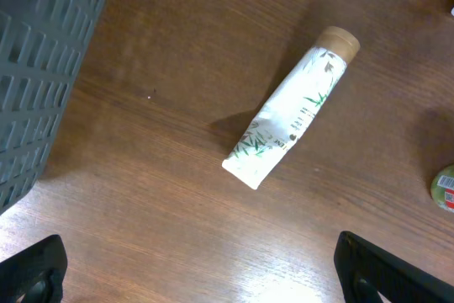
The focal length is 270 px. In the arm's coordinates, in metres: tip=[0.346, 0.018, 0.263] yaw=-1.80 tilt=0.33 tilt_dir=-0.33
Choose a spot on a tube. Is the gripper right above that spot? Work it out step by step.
Tube: at (281, 122)
Going straight down, the gripper lands at: (194, 151)
Error right in the picture ≈ 0.106 m
Error up in the picture ≈ 0.040 m
Picture right, in the arm's axes = (cos(yaw), sin(yaw)) = (cos(-1.80), sin(-1.80)) = (-0.227, -0.974)
Picture up, in the arm's axes = (-sin(yaw), cos(yaw)) = (0.974, -0.227)
Move = error right × picture right + error up × picture up = 0.106 × (-0.227, -0.974) + 0.040 × (0.974, -0.227) = (0.015, -0.112) m
Target = tip + move = (0.346, 0.018) + (0.015, -0.112) = (0.361, -0.094) m
Length of the move = √(0.015² + (-0.112)²) = 0.113 m
Lined up (within 0.02 m)? 0.113 ≥ 0.02, so no
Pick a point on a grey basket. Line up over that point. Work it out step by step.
Grey basket: at (10, 43)
Going straight down, the gripper lands at: (194, 151)
Error right in the picture ≈ -0.122 m
Error up in the picture ≈ 0.092 m
Picture right, in the arm's axes = (cos(yaw), sin(yaw)) = (cos(-1.80), sin(-1.80)) = (-0.227, -0.974)
Picture up, in the arm's axes = (-sin(yaw), cos(yaw)) = (0.974, -0.227)
Move = error right × picture right + error up × picture up = -0.122 × (-0.227, -0.974) + 0.092 × (0.974, -0.227) = (0.117, 0.098) m
Target = tip + move = (0.346, 0.018) + (0.117, 0.098) = (0.463, 0.116) m
Length of the move = √(0.117² + 0.098²) = 0.153 m
Lined up before moving (within 0.02 m)? 0.153 ≥ 0.02, so no
